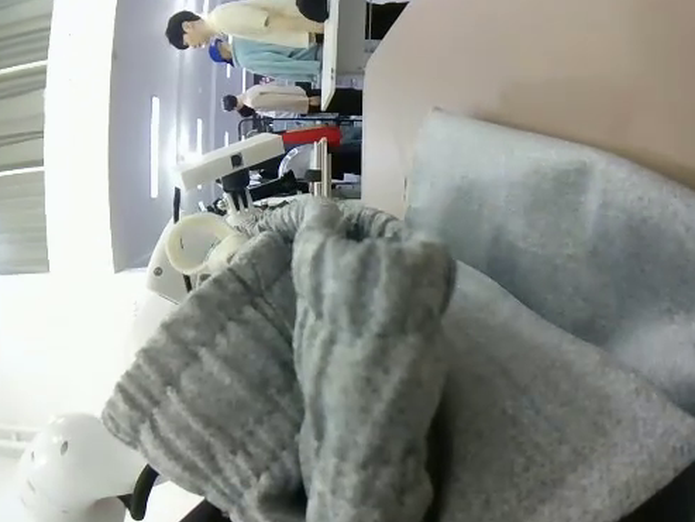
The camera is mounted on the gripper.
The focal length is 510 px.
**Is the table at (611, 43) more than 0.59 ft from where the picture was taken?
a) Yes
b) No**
b

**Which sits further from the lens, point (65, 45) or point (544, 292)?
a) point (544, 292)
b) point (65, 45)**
b

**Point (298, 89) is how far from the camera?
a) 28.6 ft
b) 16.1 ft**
b

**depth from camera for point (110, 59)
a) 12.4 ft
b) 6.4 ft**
a

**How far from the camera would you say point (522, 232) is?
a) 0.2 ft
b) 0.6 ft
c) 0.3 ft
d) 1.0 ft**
b

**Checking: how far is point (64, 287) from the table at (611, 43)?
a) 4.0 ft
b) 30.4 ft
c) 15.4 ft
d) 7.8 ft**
c

